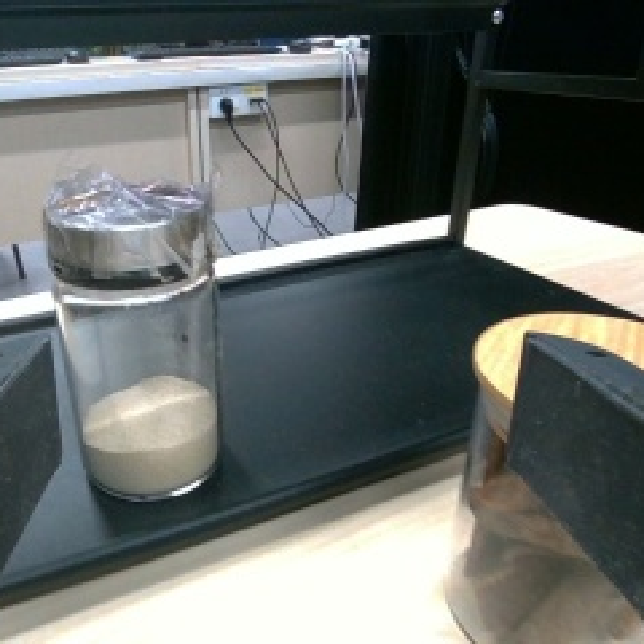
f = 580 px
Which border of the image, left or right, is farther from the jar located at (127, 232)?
right

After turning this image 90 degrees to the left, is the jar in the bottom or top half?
bottom

